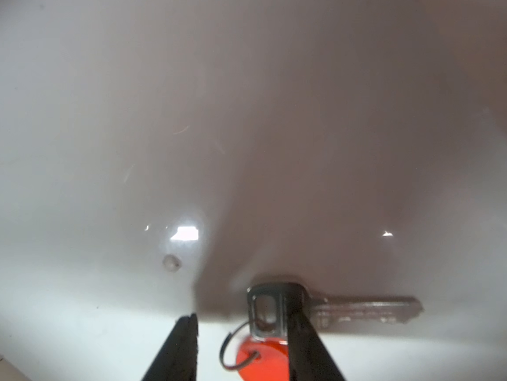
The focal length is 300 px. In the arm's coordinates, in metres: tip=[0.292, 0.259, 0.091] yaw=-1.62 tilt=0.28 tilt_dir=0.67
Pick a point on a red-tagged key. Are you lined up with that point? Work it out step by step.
Red-tagged key: pixel (266, 309)
Spot straight below the gripper: (242, 322)
Offset right in the picture ≈ 0.009 m
Offset up in the picture ≈ 0.007 m
Picture right, in the arm's axes = (cos(yaw), sin(yaw)) = (cos(-1.62), sin(-1.62)) = (-0.049, -0.999)
Picture up, in the arm's axes = (-sin(yaw), cos(yaw)) = (0.999, -0.049)
Move = offset right × picture right + offset up × picture up = 0.009 × (-0.049, -0.999) + 0.007 × (0.999, -0.049) = (0.007, -0.009) m
Goal = tip + move = (0.292, 0.259) + (0.007, -0.009) = (0.299, 0.250) m
Distance to move = √(0.007² + (-0.009)²) = 0.011 m
Lined up (within 0.02 m)? 0.011 < 0.02, so yes
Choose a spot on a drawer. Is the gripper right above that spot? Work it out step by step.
Drawer: pixel (27, 163)
Spot straight below the gripper: (242, 322)
Offset right in the picture ≈ -0.068 m
Offset up in the picture ≈ 0.050 m
Picture right, in the arm's axes = (cos(yaw), sin(yaw)) = (cos(-1.62), sin(-1.62)) = (-0.049, -0.999)
Picture up, in the arm's axes = (-sin(yaw), cos(yaw)) = (0.999, -0.049)
Move = offset right × picture right + offset up × picture up = -0.068 × (-0.049, -0.999) + 0.050 × (0.999, -0.049) = (0.053, 0.065) m
Goal = tip + move = (0.292, 0.259) + (0.053, 0.065) = (0.345, 0.324) m
Distance to move = √(0.053² + 0.065²) = 0.084 m
Lined up (within 0.02 m)? 0.084 ≥ 0.02, so no
